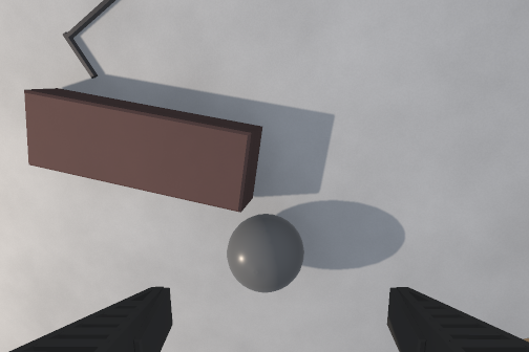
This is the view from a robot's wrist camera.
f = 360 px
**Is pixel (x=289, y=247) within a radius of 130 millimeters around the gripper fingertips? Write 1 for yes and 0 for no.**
1

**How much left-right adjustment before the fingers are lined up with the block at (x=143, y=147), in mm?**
Best guess: 73 millimeters to the left.

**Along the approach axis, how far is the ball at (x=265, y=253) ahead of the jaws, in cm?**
Roughly 5.5 centimeters ahead of the tips.

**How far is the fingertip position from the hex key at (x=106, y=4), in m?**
Looks like 0.185 meters.

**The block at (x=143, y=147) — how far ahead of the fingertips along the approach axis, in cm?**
Around 8.1 centimeters forward.

